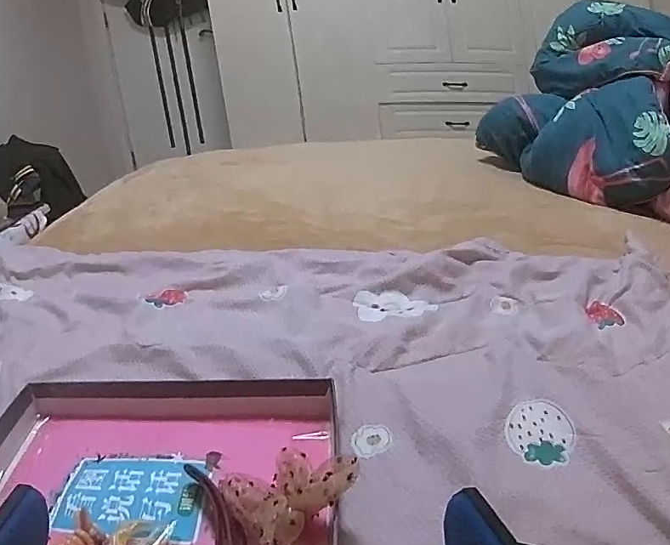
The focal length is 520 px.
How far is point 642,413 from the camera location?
402 mm

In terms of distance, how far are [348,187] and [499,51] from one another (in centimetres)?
179.4

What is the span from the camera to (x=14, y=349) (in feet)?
1.801

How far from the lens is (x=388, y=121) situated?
2636 millimetres

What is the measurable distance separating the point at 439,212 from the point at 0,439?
828mm

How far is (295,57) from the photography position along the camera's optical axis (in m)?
2.526

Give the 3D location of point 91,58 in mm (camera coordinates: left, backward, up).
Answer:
(1539, -3018, 1498)

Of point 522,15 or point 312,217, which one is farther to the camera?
point 522,15

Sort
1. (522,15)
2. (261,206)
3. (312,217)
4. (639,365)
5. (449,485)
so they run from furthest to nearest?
(522,15)
(261,206)
(312,217)
(639,365)
(449,485)

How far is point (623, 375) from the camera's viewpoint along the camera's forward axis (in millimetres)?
456

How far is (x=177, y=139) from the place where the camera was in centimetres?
332.9

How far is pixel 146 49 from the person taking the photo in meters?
3.058

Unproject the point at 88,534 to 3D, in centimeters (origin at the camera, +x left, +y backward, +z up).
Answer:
(17.2, -30.6, -18.4)

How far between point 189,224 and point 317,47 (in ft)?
6.075

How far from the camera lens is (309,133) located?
269.1 cm

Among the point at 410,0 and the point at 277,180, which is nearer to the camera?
the point at 277,180

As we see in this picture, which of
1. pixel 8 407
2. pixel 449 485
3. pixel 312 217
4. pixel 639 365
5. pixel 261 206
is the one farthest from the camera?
pixel 261 206

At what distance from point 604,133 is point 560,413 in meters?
0.837

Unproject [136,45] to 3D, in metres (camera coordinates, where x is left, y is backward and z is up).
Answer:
(1.226, -3.045, 1.546)

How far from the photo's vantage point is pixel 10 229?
5.406 feet

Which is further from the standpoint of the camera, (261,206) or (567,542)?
(261,206)

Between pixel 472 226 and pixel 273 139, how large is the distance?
1989mm

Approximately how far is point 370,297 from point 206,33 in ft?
9.724
